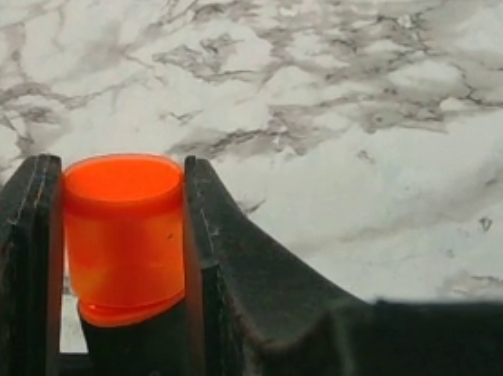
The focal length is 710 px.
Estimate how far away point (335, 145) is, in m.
0.46
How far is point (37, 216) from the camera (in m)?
0.11
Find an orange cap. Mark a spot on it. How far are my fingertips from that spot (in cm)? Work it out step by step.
Where the fingertips would meet: pixel (122, 179), depth ≈ 14.9 cm
Orange cap: pixel (122, 197), depth ≈ 13.8 cm
Ahead = object depth - fingertip depth = 13.8 - 14.9 = -1.1 cm
Right of the fingertips ≈ 0.0 cm
Down from the fingertips ≈ 0.2 cm
Distance = √(ahead² + right² + down²) = √((-1.1)² + 0.0² + 0.2²) = 1.1 cm
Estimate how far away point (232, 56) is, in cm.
53.3
